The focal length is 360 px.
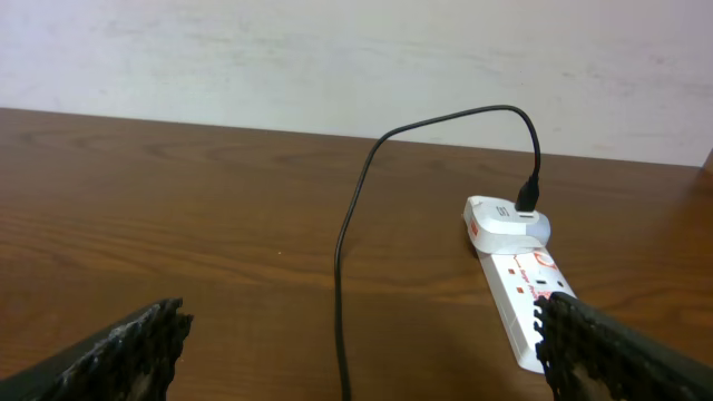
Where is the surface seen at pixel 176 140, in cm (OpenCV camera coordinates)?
(-27.7, -9.0, 56.6)

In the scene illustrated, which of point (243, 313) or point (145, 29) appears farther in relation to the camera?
point (145, 29)

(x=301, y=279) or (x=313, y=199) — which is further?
(x=313, y=199)

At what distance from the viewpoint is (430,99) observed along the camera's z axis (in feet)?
1.915

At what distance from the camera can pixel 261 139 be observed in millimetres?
590

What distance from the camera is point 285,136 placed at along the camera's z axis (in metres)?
0.605

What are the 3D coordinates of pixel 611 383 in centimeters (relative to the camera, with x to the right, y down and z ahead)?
(4.8, 3.4, 6.6)

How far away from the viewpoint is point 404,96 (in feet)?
1.913

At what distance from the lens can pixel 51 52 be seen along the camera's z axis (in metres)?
0.568

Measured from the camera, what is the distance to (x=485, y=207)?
13.62 inches

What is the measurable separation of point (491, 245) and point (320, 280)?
16.2cm

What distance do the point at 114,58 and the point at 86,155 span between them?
0.567 ft

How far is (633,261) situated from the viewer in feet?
1.280

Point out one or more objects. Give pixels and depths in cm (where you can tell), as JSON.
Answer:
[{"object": "pale wall", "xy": [333, 56], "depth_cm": 55.4}, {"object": "cable", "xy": [339, 256]}, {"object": "socket", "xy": [518, 301], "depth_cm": 29.5}]

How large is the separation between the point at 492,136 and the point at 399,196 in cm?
25.1

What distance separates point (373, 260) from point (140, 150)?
1.304 feet

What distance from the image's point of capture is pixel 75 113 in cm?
62.0

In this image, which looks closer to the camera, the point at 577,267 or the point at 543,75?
the point at 577,267
